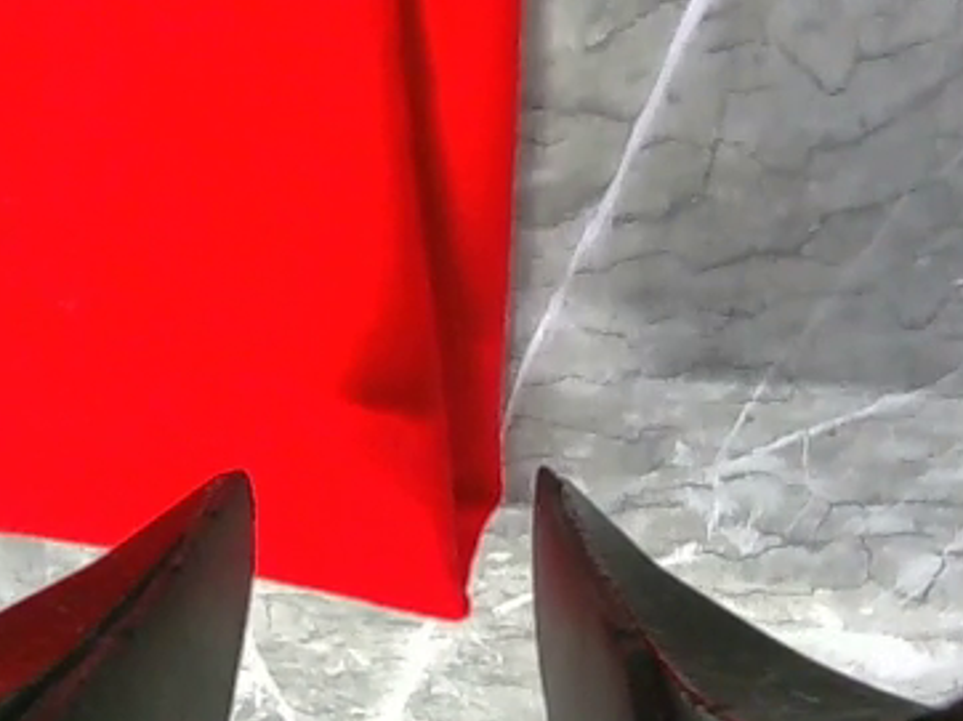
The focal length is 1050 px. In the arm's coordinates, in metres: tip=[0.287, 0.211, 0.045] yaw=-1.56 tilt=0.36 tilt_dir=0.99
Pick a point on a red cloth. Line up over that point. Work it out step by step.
Red cloth: pixel (35, 99)
Going straight down, the gripper lands at: (427, 417)
Error right in the picture ~ -0.060 m
Error up in the picture ~ 0.044 m
Picture right, in the arm's axes = (cos(yaw), sin(yaw)) = (cos(-1.56), sin(-1.56)) = (0.011, -1.000)
Picture up, in the arm's axes = (-sin(yaw), cos(yaw)) = (1.000, 0.011)
Move = error right * picture right + error up * picture up = -0.060 * (0.011, -1.000) + 0.044 * (1.000, 0.011) = (0.043, 0.060) m
Goal = tip + move = (0.287, 0.211) + (0.043, 0.060) = (0.330, 0.271) m
Length of the move = sqrt(0.043**2 + 0.060**2) = 0.074 m
Already lined up (within 0.02 m)? 0.074 >= 0.02, so no
